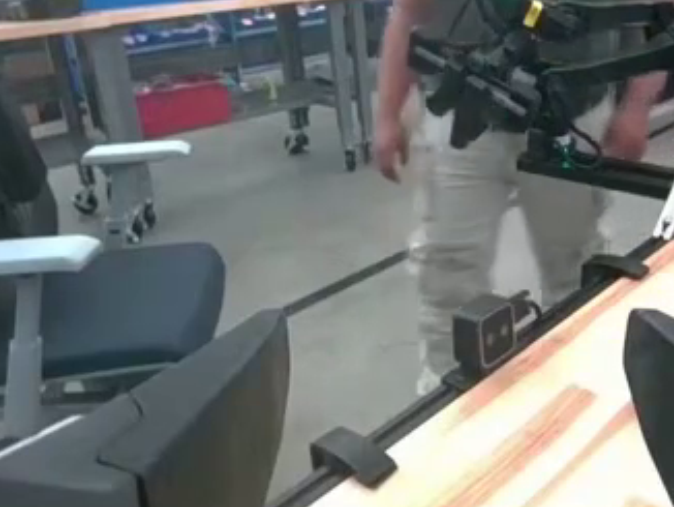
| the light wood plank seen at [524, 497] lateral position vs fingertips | 68 mm right. |
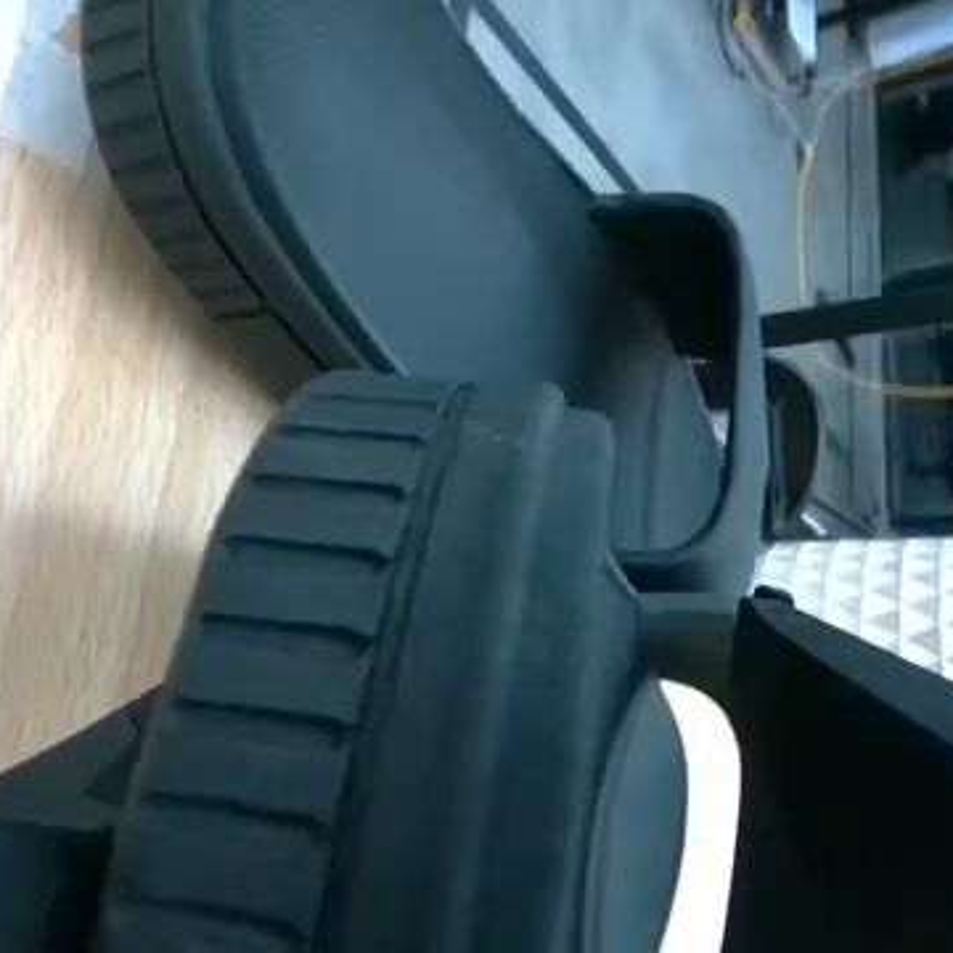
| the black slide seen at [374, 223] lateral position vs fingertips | 21 mm left. |
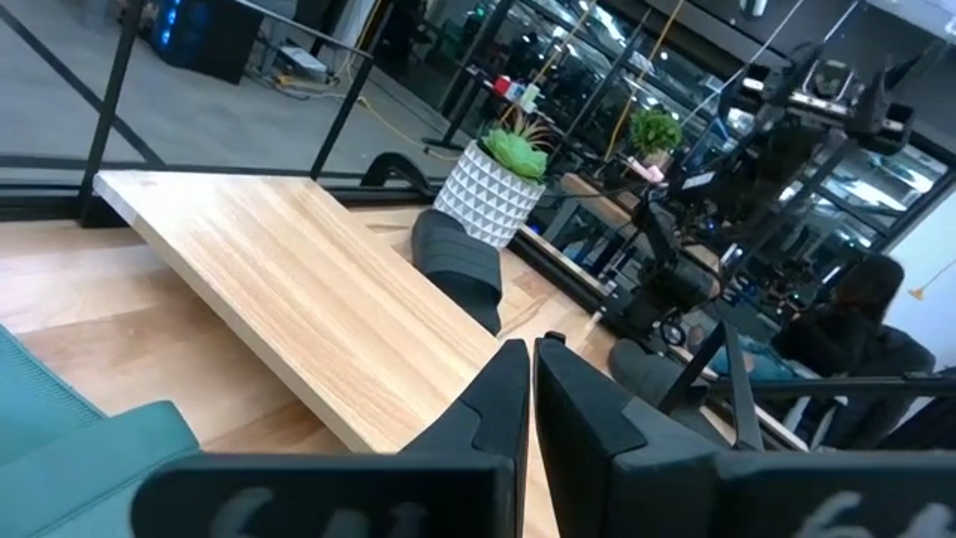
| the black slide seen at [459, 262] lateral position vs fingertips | 37 mm left. |
